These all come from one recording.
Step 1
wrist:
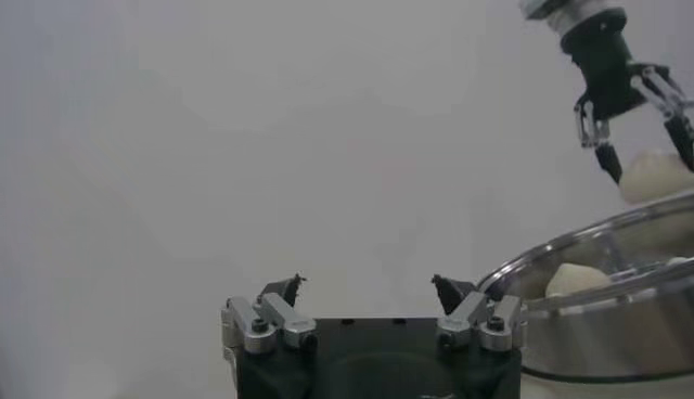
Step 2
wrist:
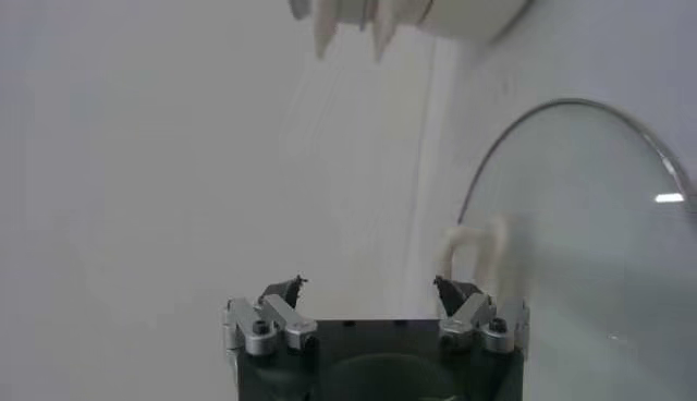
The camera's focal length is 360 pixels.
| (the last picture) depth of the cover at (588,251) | 8.6 inches |
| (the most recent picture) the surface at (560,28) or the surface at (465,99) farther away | the surface at (465,99) |
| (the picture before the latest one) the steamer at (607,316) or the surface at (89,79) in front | the steamer at (607,316) |
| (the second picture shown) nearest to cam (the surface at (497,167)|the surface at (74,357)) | the surface at (497,167) |
